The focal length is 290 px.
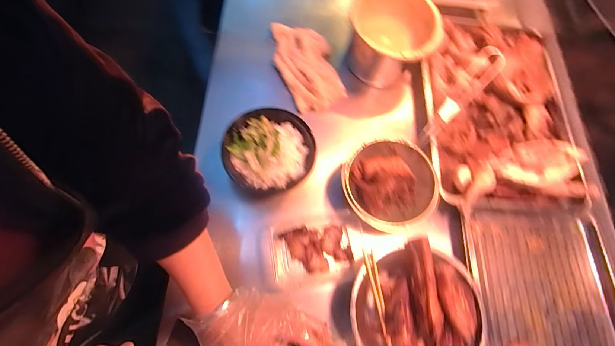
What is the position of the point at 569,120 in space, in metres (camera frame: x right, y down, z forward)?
(0.621, -0.125, 0.683)

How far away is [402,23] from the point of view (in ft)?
2.12

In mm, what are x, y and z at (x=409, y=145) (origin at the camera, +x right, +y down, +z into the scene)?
(205, -55, 578)

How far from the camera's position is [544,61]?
2.320ft

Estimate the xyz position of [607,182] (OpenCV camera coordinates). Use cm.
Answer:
(67.8, 2.2, 65.2)

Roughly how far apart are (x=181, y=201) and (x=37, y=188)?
0.16 m

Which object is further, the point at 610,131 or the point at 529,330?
the point at 610,131

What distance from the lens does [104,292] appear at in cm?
36.3

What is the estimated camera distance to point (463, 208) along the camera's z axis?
0.55 metres

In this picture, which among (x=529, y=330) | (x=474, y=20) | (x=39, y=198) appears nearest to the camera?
(x=39, y=198)

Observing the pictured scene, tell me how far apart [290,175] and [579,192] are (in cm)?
54.5

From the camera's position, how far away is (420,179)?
22.38 inches

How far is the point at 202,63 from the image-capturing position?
1774 mm

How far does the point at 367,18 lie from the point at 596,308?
74.0 centimetres

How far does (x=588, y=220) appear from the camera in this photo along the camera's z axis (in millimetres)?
593

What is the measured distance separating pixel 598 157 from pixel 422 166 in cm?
46.3

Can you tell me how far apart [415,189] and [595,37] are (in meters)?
0.69

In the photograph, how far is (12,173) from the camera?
0.464ft

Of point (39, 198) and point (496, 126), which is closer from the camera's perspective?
point (39, 198)

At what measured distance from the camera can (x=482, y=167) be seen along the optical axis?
587 mm

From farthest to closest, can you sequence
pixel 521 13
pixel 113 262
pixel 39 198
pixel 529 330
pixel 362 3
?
1. pixel 521 13
2. pixel 362 3
3. pixel 529 330
4. pixel 113 262
5. pixel 39 198

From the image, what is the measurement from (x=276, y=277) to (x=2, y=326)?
36.6cm
